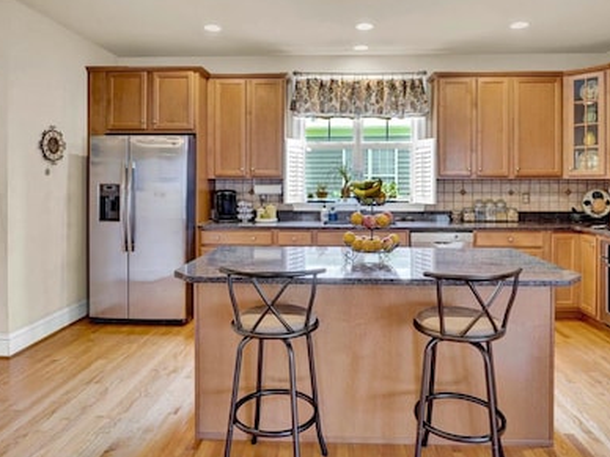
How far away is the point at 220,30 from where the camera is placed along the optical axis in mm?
4541

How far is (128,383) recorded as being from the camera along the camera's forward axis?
3.51 metres

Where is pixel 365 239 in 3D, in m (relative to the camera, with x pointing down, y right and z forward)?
(0.05, 0.33, 2.75)

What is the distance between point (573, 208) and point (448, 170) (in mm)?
1429

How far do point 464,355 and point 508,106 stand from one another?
3338 millimetres

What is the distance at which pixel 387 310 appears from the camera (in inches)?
104

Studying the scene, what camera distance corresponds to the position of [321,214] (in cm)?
548

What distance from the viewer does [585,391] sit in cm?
326

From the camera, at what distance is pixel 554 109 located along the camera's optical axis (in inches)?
196

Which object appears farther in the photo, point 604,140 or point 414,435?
point 604,140

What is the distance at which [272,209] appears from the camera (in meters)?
5.43

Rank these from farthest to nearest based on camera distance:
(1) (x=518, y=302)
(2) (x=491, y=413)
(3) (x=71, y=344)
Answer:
(3) (x=71, y=344)
(1) (x=518, y=302)
(2) (x=491, y=413)

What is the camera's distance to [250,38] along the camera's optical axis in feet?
15.7

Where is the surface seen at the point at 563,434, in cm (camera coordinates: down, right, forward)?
(107, 136, 272)

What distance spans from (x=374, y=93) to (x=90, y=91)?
2.87m

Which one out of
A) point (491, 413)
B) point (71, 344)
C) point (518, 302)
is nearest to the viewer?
point (491, 413)

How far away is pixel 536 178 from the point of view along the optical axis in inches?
201

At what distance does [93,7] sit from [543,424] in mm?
4171

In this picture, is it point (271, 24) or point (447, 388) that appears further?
point (271, 24)

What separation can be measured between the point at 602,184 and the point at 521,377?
3.54m

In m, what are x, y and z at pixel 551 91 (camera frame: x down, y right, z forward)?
(-1.38, 2.49, 4.97)

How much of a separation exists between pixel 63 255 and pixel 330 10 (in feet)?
10.4

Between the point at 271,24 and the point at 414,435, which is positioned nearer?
the point at 414,435
